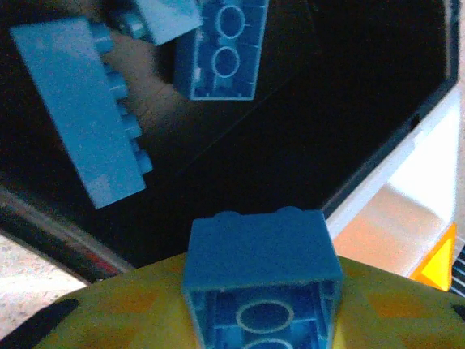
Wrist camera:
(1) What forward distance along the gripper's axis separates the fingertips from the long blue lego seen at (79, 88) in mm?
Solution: 22 millimetres
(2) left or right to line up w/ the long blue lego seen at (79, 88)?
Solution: left
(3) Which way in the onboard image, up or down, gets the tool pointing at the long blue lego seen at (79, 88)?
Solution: up
